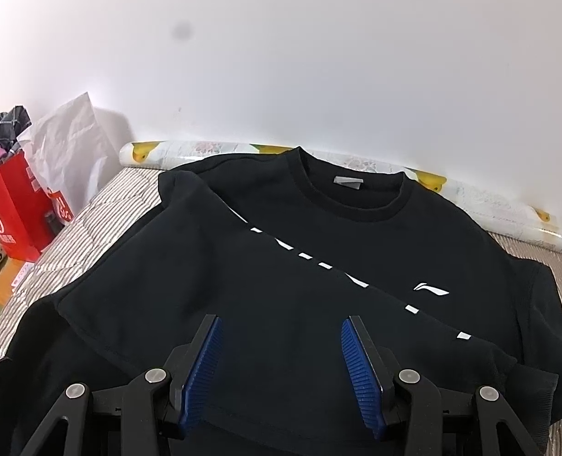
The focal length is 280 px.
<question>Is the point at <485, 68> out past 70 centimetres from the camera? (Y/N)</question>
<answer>N</answer>
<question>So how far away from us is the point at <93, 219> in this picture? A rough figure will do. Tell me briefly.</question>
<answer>Close to 37 centimetres.</answer>
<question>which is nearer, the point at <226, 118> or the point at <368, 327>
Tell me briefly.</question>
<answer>The point at <368, 327>, it seems.</answer>
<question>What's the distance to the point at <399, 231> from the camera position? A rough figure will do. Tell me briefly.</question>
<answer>Around 34 centimetres.</answer>
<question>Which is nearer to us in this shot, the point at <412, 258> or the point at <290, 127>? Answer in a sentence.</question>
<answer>Pretty sure it's the point at <412, 258>.</answer>
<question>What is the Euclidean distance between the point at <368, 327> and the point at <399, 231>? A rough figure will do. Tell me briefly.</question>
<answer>15 centimetres or so.</answer>
